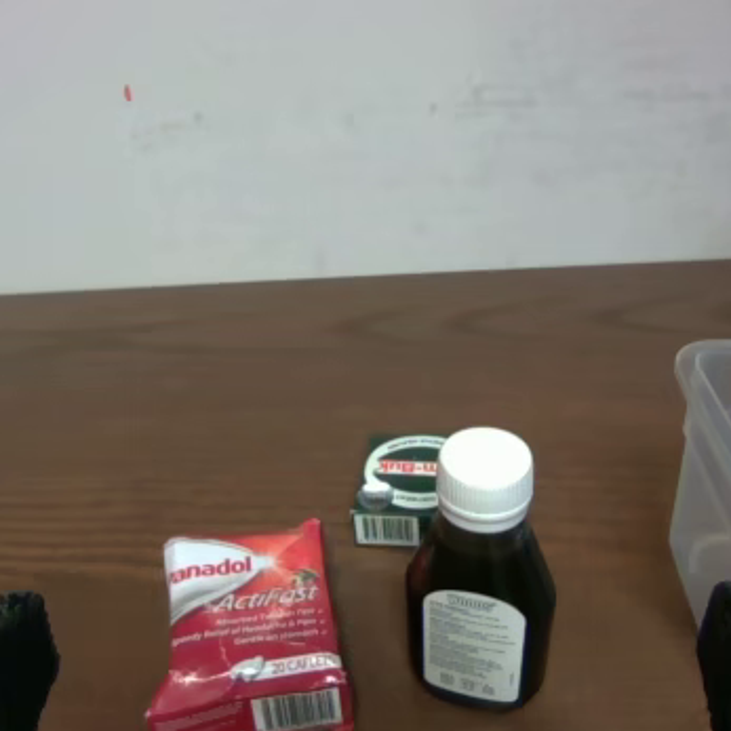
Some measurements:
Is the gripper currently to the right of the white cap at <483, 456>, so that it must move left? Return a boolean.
false

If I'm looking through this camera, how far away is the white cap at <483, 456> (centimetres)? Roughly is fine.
21

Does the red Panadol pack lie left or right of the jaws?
left

